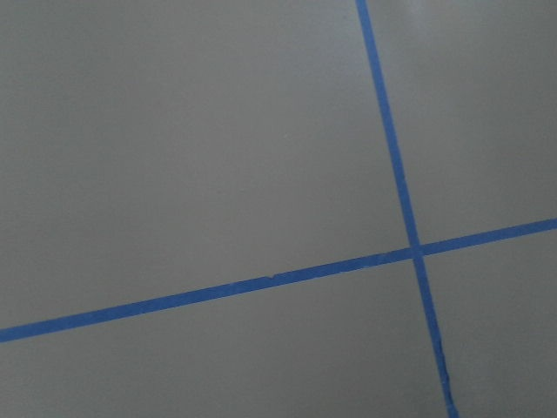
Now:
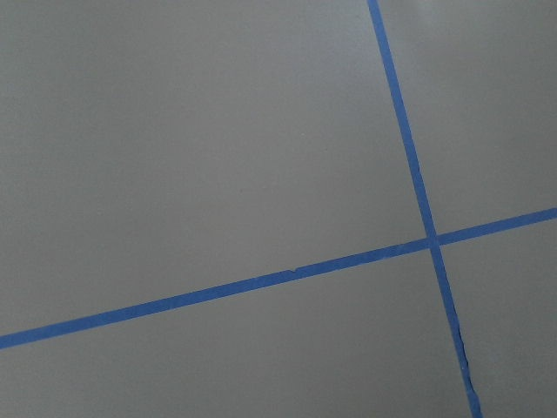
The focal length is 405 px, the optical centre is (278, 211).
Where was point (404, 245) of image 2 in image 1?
[386, 254]
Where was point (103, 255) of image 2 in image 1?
[71, 257]
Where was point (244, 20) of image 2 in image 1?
[229, 17]
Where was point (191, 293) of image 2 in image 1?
[164, 299]
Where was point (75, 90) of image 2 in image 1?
[49, 83]
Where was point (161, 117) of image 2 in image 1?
[138, 114]
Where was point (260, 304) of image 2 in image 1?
[235, 311]
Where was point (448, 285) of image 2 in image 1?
[430, 296]
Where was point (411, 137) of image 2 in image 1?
[396, 143]
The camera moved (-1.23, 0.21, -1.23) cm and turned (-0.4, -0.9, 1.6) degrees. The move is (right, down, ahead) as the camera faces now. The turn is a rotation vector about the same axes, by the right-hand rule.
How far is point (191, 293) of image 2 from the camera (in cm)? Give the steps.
Same point in image 1: (164, 299)
Lens distortion: small
Corrected for the turn = (164, 299) rotated by (0.4, 0.9, -1.6) degrees = (173, 299)
Parallax in x = 173 − 191 = -18 px
Pixels from centre = 173 − 278 = -105 px
Depth = (focal length × move right − pixels from centre × move ahead) ÷ parallax = (405 × (-1.23) − (-105) × (-1.23)) ÷ (-18) = (-498.15 − 129.15) ÷ (-18) = -627.3 ÷ (-18) = 34.8 cm
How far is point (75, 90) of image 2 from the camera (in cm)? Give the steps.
Same point in image 1: (49, 83)
Lens distortion: small
Corrected for the turn = (49, 83) rotated by (0.4, 0.9, -1.6) degrees = (53, 87)
Parallax in x = 53 − 75 = -22 px
Pixels from centre = 53 − 278 = -225 px
Depth = (focal length × move right − pixels from centre × move ahead) ÷ parallax = (405 × (-1.23) − (-225) × (-1.23)) ÷ (-22) = (-498.15 − 276.75) ÷ (-22) = -774.9 ÷ (-22) = 35.2 cm
